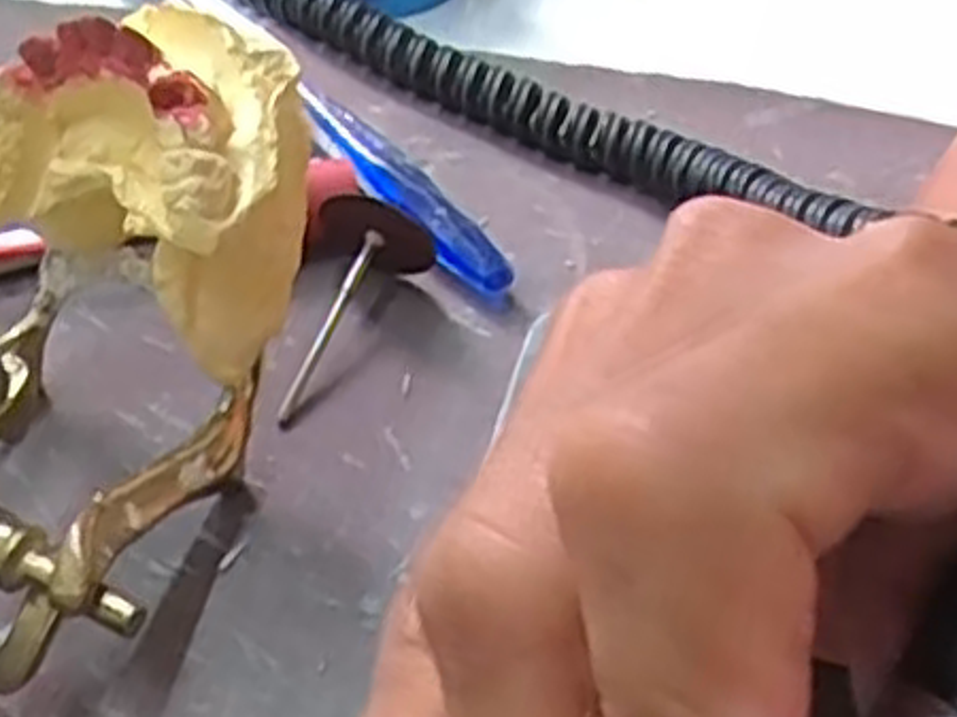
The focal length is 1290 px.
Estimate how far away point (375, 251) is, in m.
0.245
